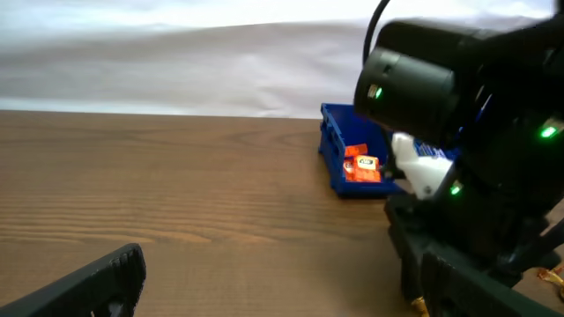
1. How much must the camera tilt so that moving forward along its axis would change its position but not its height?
~31 deg
